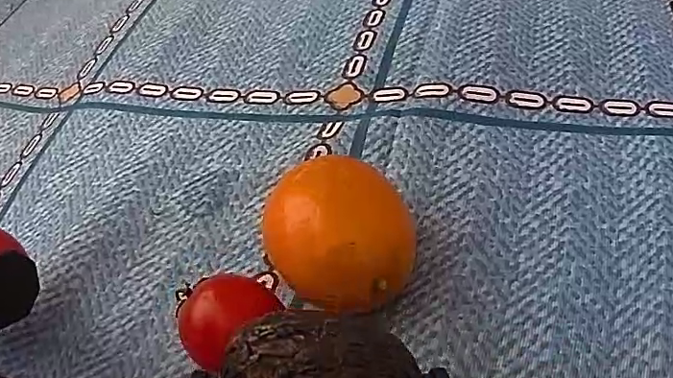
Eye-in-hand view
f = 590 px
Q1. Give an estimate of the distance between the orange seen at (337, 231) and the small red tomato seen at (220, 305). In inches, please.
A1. 1.3 in.

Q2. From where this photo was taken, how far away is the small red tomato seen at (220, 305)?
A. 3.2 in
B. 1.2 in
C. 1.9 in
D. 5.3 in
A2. D

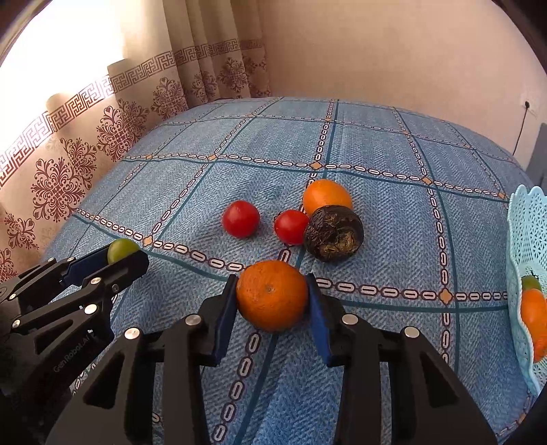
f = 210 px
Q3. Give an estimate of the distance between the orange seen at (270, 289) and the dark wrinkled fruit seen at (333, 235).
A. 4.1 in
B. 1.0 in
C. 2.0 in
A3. C

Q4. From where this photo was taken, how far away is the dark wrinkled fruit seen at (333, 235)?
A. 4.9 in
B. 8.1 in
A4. A

